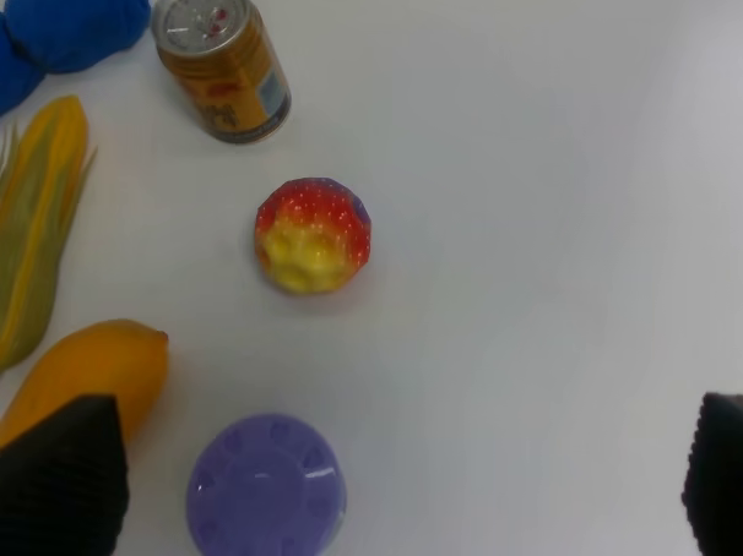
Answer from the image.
### how far is the hand from the purple jar at 266,488 at the finger tips
I need it in centimetres. Leave out the unit.
22.8

### Along the line the hand is pointing, how far ahead of the fingertips does the can at 222,76 lie? I need it in centimetres. Leave out the unit.
32.7

### For a straight-on approach to the can at 222,76, what lateral and vertical repositioning does the gripper need first? I need it in centimetres. Leave out the unit. Use signs: + is left and up.
[9.7, 1.4]

### Give the depth of the mango at 85,366 relative to the camera. I need it in centimetres. Leave out the unit.
37.1

### Along the approach direction, how far is the corn cob at 37,225 past the fingertips? I need it in centimetres. Leave out the unit.
30.9

### What's the sideways correction so the jaws line up with the mango at 85,366? I need it in centimetres. Leave out the unit. Positive means left.
15.5

